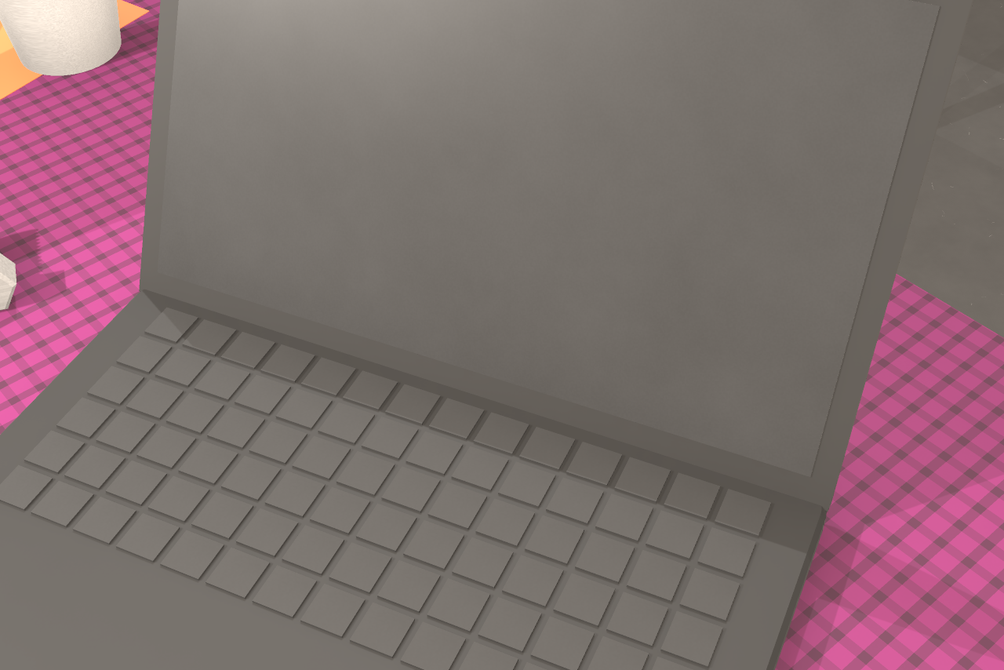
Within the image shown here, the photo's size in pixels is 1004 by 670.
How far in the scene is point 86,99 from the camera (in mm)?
681

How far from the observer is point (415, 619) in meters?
0.427

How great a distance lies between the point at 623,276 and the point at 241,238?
0.538 feet

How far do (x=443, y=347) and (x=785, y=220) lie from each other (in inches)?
5.64

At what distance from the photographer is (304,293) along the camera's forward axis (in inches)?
20.45

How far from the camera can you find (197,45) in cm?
50.9

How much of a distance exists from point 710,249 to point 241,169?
195mm

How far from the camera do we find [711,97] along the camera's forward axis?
436mm

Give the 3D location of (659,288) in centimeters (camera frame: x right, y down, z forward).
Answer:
(5.7, -1.7, 46.0)

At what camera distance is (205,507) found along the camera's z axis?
0.463m

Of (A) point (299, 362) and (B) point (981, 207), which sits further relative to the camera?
(B) point (981, 207)

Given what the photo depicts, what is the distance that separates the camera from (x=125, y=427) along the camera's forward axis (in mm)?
492

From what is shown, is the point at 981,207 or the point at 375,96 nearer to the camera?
the point at 375,96

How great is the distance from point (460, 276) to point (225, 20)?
0.138 metres

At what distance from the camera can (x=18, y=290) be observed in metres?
0.571

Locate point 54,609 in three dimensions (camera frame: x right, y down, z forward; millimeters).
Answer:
(-152, 93, 434)

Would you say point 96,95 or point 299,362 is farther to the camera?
point 96,95

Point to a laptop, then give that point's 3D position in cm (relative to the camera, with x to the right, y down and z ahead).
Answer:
(478, 336), at (-0.9, 0.1, 49.4)
